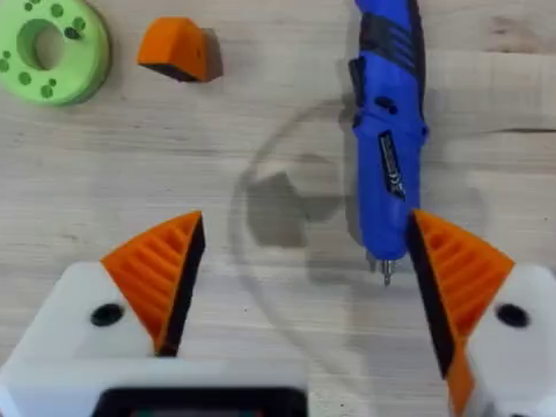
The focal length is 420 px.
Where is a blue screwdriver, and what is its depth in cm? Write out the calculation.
Position in the image: (388, 67)
Opposite edges: (358, 143), (424, 140)
Apparent size = sqrt((424 - 358)**2 + (143 - 140)**2) = 66 px
Actual size ~ 4.7 cm
Distance from the camera = focal length * actual size / apparent size = 420 * 4.7 / 66 = 29.9 cm
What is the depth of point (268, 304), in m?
0.36
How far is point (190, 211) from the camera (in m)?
0.36
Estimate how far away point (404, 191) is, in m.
0.30
